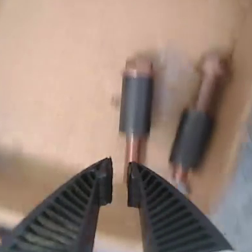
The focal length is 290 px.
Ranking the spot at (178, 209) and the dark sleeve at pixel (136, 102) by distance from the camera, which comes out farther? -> The dark sleeve at pixel (136, 102) is more distant.
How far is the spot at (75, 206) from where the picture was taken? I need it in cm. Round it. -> The spot at (75, 206) sits about 10 cm away.
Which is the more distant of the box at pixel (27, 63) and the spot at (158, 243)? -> The box at pixel (27, 63) is deeper.
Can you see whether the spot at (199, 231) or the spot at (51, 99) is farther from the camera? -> I think the spot at (51, 99).
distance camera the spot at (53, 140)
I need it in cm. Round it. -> The spot at (53, 140) sits about 19 cm away.
